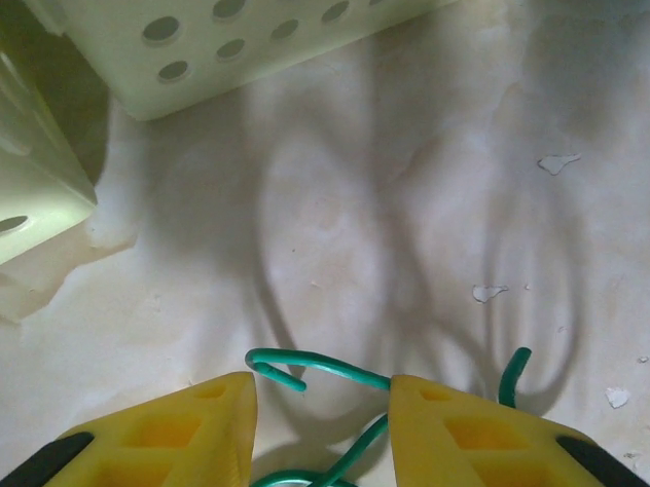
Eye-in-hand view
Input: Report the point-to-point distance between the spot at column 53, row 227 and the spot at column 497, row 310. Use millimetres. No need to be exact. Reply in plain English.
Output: 125 mm or so.
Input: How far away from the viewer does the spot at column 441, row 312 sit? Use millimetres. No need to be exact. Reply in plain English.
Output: About 122 mm from the camera.
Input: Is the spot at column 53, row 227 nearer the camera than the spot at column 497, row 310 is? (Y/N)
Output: Y
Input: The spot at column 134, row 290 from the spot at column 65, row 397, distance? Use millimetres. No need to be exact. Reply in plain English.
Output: Roughly 31 mm in a straight line.
